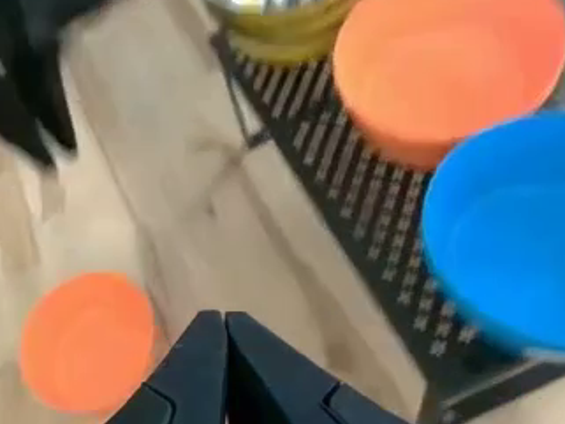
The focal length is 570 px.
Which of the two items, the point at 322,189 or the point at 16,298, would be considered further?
the point at 16,298

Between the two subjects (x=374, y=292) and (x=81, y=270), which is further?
(x=81, y=270)

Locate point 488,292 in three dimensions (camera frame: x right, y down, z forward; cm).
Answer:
(9.9, 4.0, 30.1)

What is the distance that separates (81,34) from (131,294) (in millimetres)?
391

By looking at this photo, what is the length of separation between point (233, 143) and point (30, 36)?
0.271m

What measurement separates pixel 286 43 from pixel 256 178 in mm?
193

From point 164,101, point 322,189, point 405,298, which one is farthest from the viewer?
point 164,101

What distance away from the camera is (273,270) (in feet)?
1.639

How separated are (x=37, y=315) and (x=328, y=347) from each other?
25.4 centimetres

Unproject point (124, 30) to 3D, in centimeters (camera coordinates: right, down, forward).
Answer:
(-19.5, -22.3, 69.3)

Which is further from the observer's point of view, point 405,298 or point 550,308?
point 405,298

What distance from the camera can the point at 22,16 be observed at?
0.319 m

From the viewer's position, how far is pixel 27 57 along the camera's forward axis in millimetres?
337

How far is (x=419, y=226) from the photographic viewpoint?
1.150 ft

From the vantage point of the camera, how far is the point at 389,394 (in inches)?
17.07

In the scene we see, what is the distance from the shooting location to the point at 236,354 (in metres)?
0.086

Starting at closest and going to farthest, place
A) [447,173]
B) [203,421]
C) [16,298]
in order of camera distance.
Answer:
[203,421] < [447,173] < [16,298]

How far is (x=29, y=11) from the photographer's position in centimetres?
32.1

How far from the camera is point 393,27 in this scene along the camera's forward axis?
38.6 cm

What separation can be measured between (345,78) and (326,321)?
0.203 m

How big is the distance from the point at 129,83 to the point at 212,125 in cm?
12.8

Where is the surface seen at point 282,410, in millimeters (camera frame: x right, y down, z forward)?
(0, 24, 68)

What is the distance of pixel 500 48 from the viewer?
0.371 m
